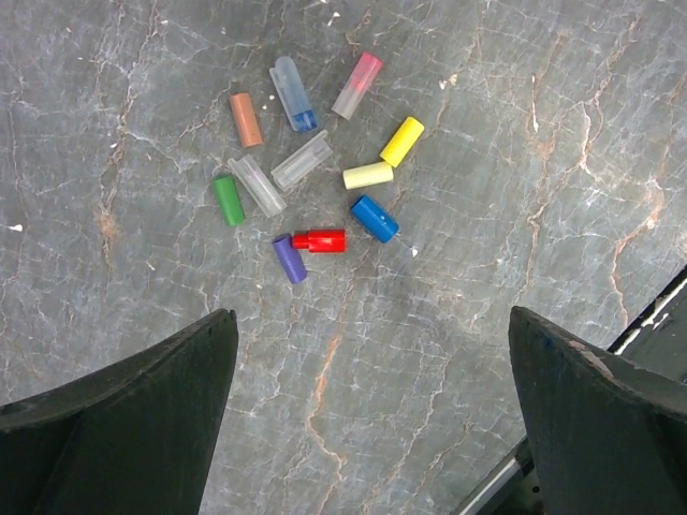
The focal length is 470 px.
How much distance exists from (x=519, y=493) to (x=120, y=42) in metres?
0.42

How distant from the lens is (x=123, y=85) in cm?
28.5

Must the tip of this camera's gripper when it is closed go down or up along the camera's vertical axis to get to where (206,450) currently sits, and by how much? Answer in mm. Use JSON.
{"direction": "down", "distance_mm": 31}

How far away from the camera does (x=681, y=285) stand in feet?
1.02

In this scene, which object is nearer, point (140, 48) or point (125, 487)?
point (125, 487)

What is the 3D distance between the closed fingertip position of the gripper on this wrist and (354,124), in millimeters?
171

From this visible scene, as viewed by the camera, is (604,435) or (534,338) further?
(534,338)

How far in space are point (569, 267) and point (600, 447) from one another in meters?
0.25

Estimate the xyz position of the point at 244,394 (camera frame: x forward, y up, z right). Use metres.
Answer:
(0.341, -0.099, -0.071)

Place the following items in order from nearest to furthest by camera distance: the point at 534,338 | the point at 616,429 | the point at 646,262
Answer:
the point at 616,429 → the point at 534,338 → the point at 646,262

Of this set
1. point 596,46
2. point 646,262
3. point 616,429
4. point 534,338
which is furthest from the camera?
point 646,262

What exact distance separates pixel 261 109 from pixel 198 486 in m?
0.23

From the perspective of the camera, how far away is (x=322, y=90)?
28.2cm

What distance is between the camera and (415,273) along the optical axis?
31.2 centimetres

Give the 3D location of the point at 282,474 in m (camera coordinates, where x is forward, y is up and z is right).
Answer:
(0.360, -0.167, -0.046)

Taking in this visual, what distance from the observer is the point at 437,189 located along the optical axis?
11.67 inches

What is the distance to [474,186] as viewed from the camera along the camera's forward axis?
295 mm

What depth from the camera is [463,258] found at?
0.31 meters

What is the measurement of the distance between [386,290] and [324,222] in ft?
0.20

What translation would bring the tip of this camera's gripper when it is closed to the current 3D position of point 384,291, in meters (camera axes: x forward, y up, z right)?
(0.167, -0.004, 0.020)

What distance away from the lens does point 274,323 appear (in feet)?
1.07

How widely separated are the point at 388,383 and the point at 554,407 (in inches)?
9.35

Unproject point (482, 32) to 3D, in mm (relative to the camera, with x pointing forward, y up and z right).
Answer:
(270, 134, 83)

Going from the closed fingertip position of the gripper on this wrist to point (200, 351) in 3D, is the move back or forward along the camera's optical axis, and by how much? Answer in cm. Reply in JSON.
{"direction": "back", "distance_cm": 3.1}

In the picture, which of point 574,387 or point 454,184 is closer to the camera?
point 574,387

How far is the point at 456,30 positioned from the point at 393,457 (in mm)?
301

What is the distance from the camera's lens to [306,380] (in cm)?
33.6
